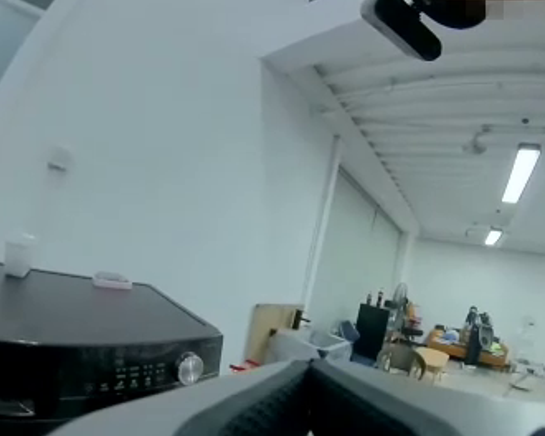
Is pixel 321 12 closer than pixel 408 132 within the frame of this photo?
Yes

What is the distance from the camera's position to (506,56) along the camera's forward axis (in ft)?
3.373

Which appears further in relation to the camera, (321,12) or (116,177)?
(321,12)

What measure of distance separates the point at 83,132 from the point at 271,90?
4.023 feet

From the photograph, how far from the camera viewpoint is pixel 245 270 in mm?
1651

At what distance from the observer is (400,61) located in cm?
148.9

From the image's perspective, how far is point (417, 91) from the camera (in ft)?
5.556

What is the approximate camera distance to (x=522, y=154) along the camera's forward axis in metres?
1.348

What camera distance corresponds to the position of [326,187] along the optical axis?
2310 millimetres

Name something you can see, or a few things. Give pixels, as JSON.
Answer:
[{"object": "machine", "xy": [56, 355]}]

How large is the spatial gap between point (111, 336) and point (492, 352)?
19.455 ft

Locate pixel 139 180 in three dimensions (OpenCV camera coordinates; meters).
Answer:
(-0.630, -0.181, 1.137)

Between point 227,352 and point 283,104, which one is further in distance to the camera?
point 283,104

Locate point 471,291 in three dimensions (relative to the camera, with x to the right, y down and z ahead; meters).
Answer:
(4.299, 1.554, 4.257)

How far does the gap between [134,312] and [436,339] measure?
18.371ft

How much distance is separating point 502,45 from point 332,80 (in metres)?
1.279

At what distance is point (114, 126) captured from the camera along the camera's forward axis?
1031 millimetres

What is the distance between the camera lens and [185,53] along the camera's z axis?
1222mm
